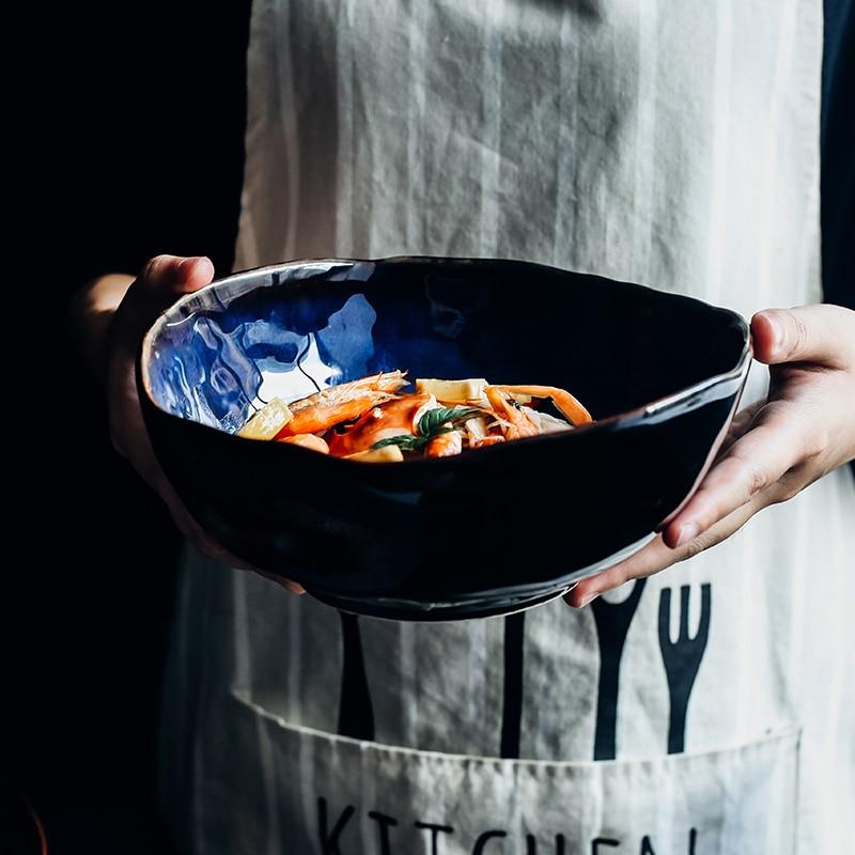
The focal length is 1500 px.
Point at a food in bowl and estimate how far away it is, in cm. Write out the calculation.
Pixel: (412, 418)
Opposite edges: (238, 431), (585, 408)
Apparent span = √((585 − 238)² + (431 − 408)²) = 348 px
Real span ≈ 15.5 cm
Distance from the camera = focal length × real span / apparent span = 1500 × 15.5 / 348 = 66.8 cm
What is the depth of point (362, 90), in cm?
82.8
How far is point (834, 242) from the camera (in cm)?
88.1
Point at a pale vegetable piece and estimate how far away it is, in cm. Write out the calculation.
Pixel: (452, 389)
Opposite edges: (416, 387), (483, 391)
Apparent span = √((483 − 416)² + (391 − 387)²) = 67 px
Real span ≈ 3.2 cm
Distance from the camera = focal length × real span / apparent span = 1500 × 3.2 / 67 = 71.6 cm
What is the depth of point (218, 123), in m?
0.904
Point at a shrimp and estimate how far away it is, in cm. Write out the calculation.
Pixel: (341, 403)
Opposite edges: (276, 435), (403, 377)
Apparent span = √((403 − 276)² + (435 − 377)²) = 140 px
Real span ≈ 6.5 cm
Distance from the camera = focal length × real span / apparent span = 1500 × 6.5 / 140 = 69.6 cm
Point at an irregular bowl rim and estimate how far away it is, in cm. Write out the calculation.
Pixel: (607, 422)
Opposite edges: (145, 341), (740, 384)
Apparent span = √((740 − 145)² + (384 − 341)²) = 597 px
Real span ≈ 21.8 cm
Distance from the camera = focal length × real span / apparent span = 1500 × 21.8 / 597 = 54.8 cm
